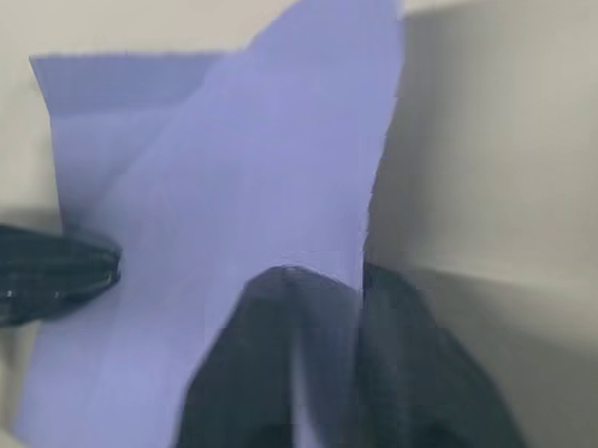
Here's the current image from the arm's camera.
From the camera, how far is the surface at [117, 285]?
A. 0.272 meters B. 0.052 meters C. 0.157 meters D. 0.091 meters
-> C.
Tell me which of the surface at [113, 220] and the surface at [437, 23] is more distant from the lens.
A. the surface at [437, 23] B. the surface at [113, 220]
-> B.
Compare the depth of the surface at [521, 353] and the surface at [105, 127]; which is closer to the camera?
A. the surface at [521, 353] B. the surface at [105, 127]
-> A.
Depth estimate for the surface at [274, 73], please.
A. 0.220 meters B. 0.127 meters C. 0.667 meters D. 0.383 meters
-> B.
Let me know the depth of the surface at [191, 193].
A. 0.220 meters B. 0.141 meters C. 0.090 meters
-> B.
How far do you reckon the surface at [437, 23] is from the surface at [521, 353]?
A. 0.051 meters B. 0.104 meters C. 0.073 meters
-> C.
